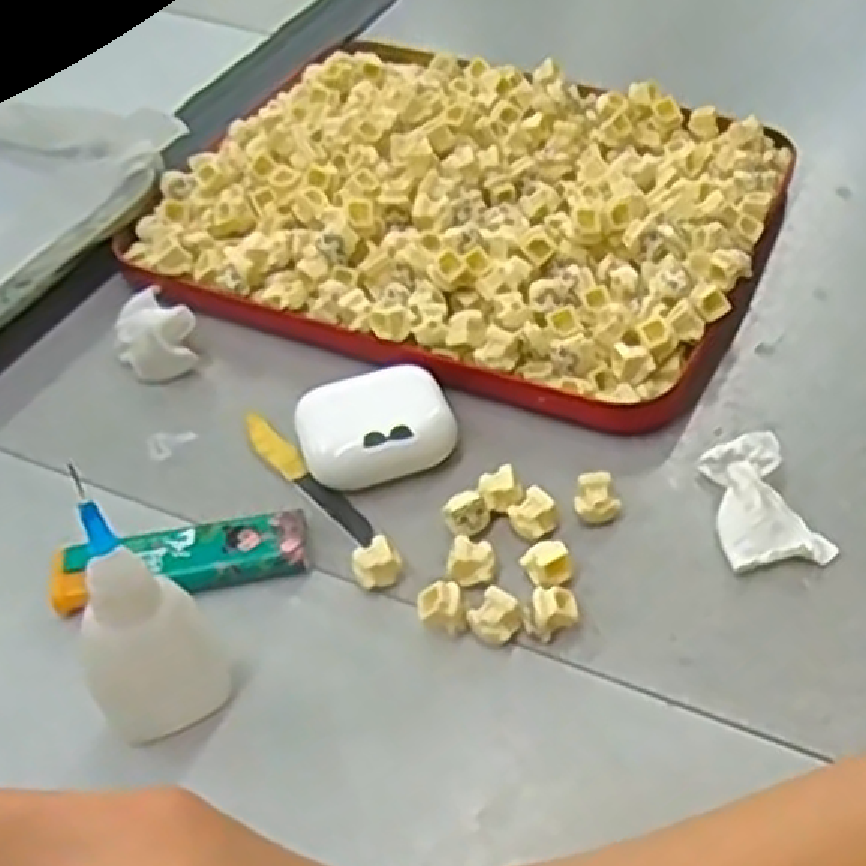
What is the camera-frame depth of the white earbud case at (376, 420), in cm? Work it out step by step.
Edges: (299, 450), (450, 406)
Physical span across the line of sight: about 5.5 cm
Apparent span = sqrt((450 - 299)^2 + (450 - 406)^2) = 157 px
Focal length: about 1110 px
Distance from the camera = focal length * physical span / apparent span = 1110 * 5.5 / 157 = 38.9 cm
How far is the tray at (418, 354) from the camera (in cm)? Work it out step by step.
Edges: (129, 227), (694, 403)
Physical span across the line of sight: about 25.4 cm
Apparent span = sqrt((694 - 129)^2 + (403 - 227)^2) = 592 px
Distance from the camera = focal length * physical span / apparent span = 1110 * 25.4 / 592 = 47.6 cm
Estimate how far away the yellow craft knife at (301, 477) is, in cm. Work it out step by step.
Edges: (245, 421), (372, 541)
Physical span across the line of sight: about 6.1 cm
Apparent span = sqrt((372 - 245)^2 + (541 - 421)^2) = 175 px
Distance from the camera = focal length * physical span / apparent span = 1110 * 6.1 / 175 = 38.7 cm
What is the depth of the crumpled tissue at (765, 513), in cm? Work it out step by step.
Edges: (753, 431), (820, 566)
Physical span across the line of sight: about 5.1 cm
Apparent span = sqrt((820 - 753)^2 + (566 - 431)^2) = 151 px
Distance from the camera = focal length * physical span / apparent span = 1110 * 5.1 / 151 = 37.5 cm
